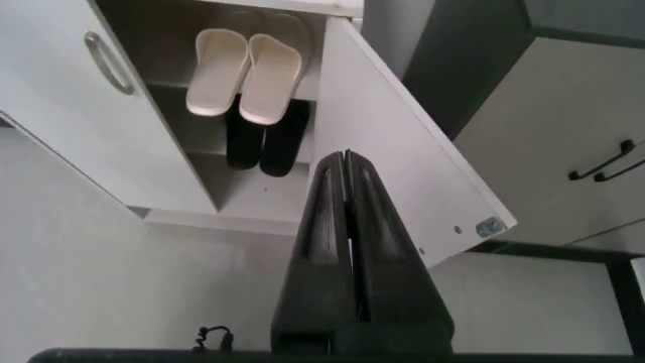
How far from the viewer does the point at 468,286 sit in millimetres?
1103

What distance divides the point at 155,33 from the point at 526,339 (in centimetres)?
135.6

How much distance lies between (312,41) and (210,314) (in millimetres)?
844

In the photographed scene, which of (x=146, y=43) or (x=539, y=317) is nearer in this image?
(x=146, y=43)

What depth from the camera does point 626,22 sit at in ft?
1.378

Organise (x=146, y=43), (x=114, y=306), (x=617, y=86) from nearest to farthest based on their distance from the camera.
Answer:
1. (x=617, y=86)
2. (x=146, y=43)
3. (x=114, y=306)

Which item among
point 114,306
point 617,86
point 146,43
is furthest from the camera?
point 114,306

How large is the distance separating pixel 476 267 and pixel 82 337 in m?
1.261

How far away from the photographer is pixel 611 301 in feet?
3.711

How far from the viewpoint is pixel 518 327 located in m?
1.077

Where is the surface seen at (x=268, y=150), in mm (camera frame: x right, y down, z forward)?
(-119, -67, 788)

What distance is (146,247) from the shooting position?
107.0 centimetres

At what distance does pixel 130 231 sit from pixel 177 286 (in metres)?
0.252

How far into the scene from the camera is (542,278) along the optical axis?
113.7 cm

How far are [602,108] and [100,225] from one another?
1.312 meters

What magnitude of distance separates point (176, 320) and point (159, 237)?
0.267 metres

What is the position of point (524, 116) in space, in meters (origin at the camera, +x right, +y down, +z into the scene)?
(0.284, -0.086, 0.450)

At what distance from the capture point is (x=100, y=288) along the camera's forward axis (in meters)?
1.015

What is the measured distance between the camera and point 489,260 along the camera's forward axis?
1.147 metres

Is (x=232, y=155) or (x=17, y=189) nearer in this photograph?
(x=232, y=155)

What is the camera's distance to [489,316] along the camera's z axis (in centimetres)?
107.9

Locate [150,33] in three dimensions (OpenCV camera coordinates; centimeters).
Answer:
(-32.6, -28.2, 63.9)
